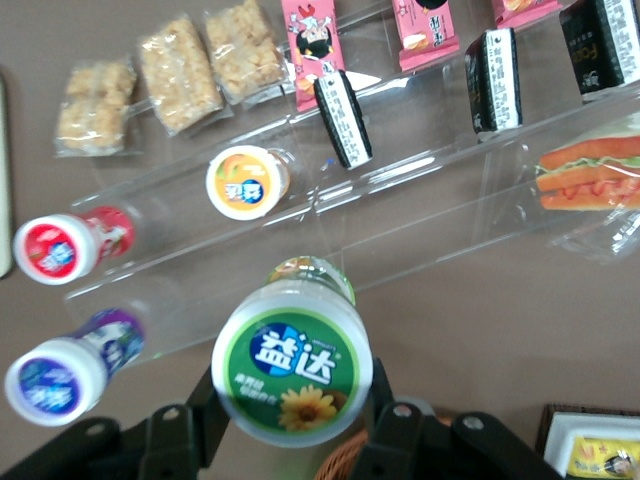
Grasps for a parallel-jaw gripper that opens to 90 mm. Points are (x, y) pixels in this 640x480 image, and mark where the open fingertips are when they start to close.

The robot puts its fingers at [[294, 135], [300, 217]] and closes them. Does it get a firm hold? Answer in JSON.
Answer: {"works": false, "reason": "slips"}

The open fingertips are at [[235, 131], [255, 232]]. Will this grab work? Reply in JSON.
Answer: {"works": true}

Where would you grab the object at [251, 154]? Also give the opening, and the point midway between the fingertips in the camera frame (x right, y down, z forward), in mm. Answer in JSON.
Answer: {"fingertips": [[241, 134], [263, 226]], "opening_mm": 76, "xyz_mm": [-59, -48, 315]}

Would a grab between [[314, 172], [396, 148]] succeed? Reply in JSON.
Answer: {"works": true}

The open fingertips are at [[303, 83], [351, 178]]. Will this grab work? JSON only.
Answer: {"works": true}

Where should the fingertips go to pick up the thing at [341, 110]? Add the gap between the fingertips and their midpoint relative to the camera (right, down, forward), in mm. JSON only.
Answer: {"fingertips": [[315, 136], [372, 112]], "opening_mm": 52, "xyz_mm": [17, -100, 330]}

